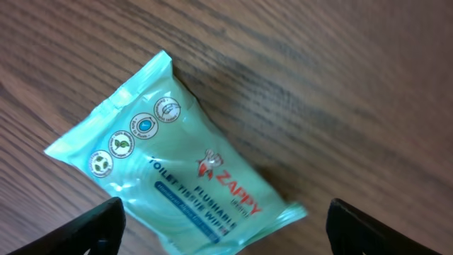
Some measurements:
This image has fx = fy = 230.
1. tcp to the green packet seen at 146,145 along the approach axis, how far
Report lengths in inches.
approximately 1.4in
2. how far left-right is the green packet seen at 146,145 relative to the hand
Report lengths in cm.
left: 4.1cm
